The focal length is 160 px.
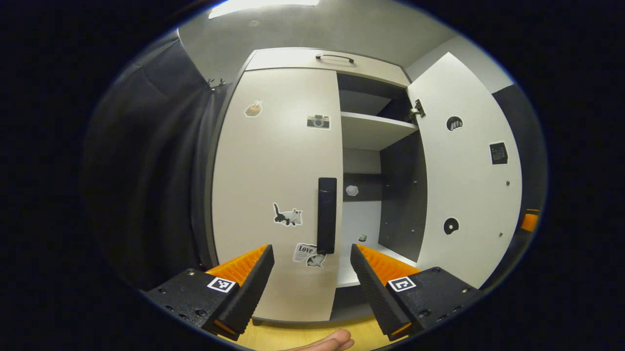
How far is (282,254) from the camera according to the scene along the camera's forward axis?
25.2 cm

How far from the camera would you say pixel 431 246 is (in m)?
0.26

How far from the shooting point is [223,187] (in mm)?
257

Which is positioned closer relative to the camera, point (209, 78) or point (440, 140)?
point (440, 140)

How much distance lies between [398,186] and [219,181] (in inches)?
20.24

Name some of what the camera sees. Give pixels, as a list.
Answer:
- shoe cabinet (293, 58)

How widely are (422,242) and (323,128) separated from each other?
398 mm

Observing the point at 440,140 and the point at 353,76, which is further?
the point at 353,76

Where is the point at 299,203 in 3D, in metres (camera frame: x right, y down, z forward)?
(-0.022, 0.051, 0.265)

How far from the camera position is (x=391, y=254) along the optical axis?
0.43 m

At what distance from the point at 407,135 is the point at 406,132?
25 mm

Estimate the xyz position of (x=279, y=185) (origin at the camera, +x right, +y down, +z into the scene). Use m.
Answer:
(-0.056, 0.015, 0.266)

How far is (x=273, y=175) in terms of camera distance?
26.7cm

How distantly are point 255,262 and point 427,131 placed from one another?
0.44 metres

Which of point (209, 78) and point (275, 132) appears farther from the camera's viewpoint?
point (209, 78)

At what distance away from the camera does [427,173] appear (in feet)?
1.04

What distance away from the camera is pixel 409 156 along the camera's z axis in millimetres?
403

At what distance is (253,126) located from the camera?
27.5 centimetres
